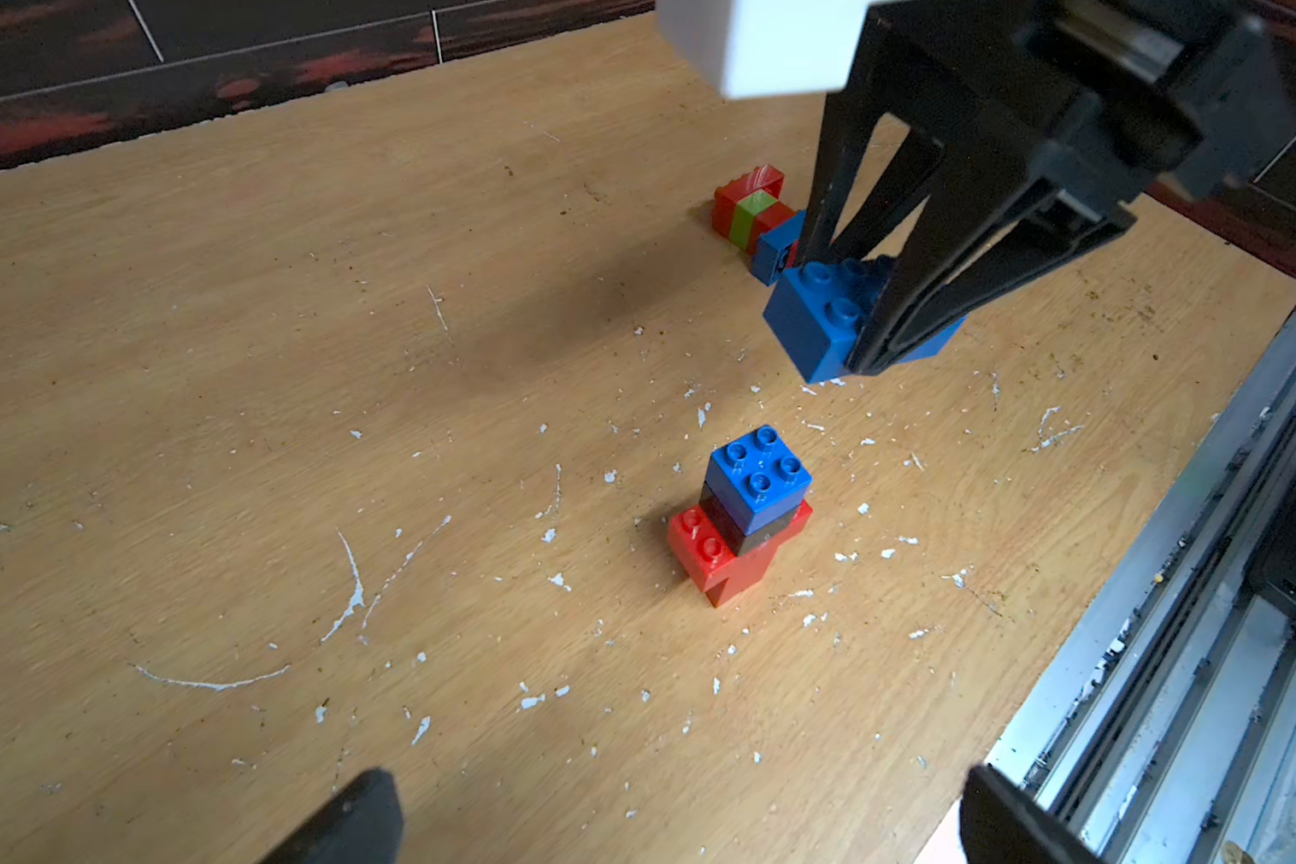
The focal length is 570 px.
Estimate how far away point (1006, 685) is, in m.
0.304
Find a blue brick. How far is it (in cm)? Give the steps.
Pixel: (757, 478)
Edges: (729, 443), (784, 512)
Apparent size = sqrt((784 - 729)^2 + (512 - 443)^2) = 88 px
Actual size ≈ 3.5 cm
Distance from the camera = focal length * actual size / apparent size = 570 * 3.5 / 88 = 22.7 cm
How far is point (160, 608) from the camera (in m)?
0.273
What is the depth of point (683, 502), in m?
0.336
